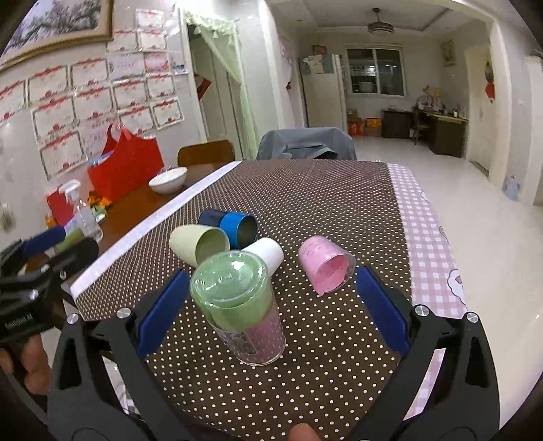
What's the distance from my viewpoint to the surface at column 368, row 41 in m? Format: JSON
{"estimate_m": 3.162}
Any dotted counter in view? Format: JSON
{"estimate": true}
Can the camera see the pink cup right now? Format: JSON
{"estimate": true}
